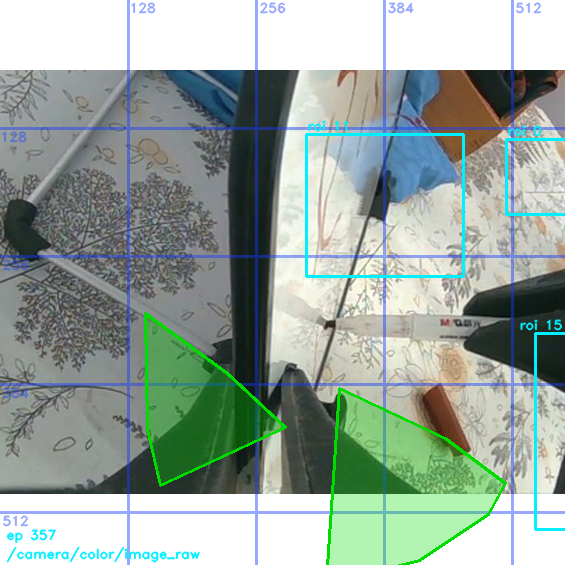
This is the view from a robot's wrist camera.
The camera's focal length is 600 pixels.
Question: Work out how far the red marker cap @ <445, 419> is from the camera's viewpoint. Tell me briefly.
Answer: Maybe 0.345 m.

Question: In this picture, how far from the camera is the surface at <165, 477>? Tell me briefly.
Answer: Around 0.078 m.

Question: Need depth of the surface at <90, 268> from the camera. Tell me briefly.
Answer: Close to 0.253 m.

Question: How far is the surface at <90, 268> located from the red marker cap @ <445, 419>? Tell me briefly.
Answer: Estimated: 0.216 m.

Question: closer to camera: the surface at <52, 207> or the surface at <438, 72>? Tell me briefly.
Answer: That's the surface at <52, 207>.

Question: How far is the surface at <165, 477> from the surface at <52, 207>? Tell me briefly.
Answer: Straight line: 0.202 m.

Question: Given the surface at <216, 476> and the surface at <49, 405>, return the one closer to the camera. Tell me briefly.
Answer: Should be the surface at <216, 476>.

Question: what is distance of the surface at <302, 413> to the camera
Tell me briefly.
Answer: I'd say 0.107 m.

